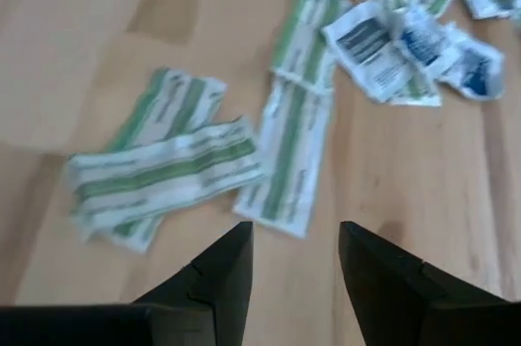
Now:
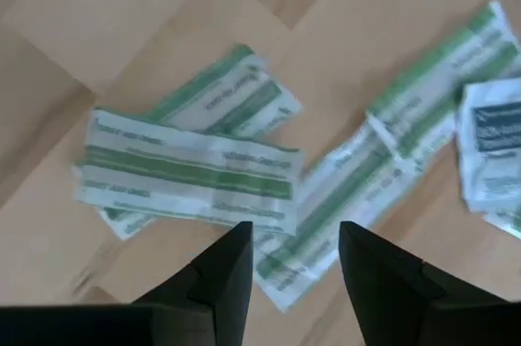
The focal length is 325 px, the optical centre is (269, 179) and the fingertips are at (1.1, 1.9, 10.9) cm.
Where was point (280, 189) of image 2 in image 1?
[245, 148]
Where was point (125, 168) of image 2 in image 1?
[117, 189]
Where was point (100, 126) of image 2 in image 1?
[81, 168]
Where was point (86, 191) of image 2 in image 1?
[94, 219]
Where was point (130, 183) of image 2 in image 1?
[126, 199]
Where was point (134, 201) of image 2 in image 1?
[138, 210]
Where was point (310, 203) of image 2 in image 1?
[272, 147]
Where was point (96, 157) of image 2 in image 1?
[89, 191]
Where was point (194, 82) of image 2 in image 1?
[137, 107]
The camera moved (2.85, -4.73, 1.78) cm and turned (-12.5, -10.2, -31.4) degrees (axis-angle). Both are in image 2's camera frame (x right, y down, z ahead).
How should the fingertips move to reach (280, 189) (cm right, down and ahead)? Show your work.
In image 1: (245, 148)
Lens distortion: small
With the camera's turn undone = (245, 148) rotated by (12.5, 10.2, 31.4) degrees = (341, 84)
Shift in y = 84 - 189 = -105 px
Pixels from centre = 84 - 179 = -95 px
Depth = (focal length * move down - pixels from centre * move ahead) / shift = (325 * (-4.73) - (-95) * 1.78) / (-105) = (-1537.25 - (-169.1)) / (-105) = -1368.15 / (-105) = 13.0 cm
Right of the camera = (x - centre x) * depth / focal length = (280 - 269) * 13.0 / 325 = 0.4 cm
Down from the camera = (y - centre y) * depth / focal length = (189 - 179) * 13.0 / 325 = 0.4 cm
From the fingertips = (right, down, depth) - fingertips = (0.4, 0.4, 13.0) - (1.1, 1.9, 10.9) = (-0.7, -1.5, 2.1) cm
Between the fingers? no
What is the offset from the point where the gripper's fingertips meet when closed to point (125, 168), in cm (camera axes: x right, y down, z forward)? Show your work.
In image 1: (117, 189)
Lens distortion: small
With the camera's turn undone = (117, 189) rotated by (12.5, 10.2, 31.4) degrees = (211, 58)
Shift in y = 58 - 168 = -110 px
Pixels from centre = 58 - 179 = -121 px
Depth = (focal length * move down - pixels from centre * move ahead) / shift = (325 * (-4.73) - (-121) * 1.78) / (-110) = (-1537.25 - (-215.38)) / (-110) = -1321.87 / (-110) = 12.0 cm
Right of the camera = (x - centre x) * depth / focal length = (125 - 269) * 12.0 / 325 = -5.3 cm
Down from the camera = (y - centre y) * depth / focal length = (168 - 179) * 12.0 / 325 = -0.4 cm
From the fingertips = (right, down, depth) - fingertips = (-5.3, -0.4, 12.0) - (1.1, 1.9, 10.9) = (-6.4, -2.3, 1.1) cm
Between the fingers? no
